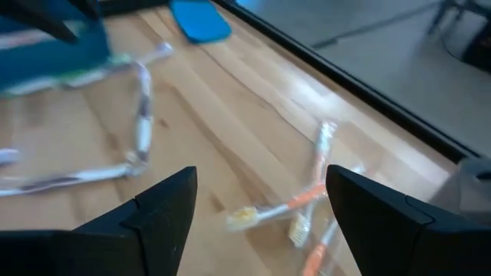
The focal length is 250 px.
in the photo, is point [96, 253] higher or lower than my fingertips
lower
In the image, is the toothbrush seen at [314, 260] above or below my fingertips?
below
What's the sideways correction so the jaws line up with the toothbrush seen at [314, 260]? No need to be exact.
5 centimetres to the right
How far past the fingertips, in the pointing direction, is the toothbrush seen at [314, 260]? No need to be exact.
about 8 centimetres
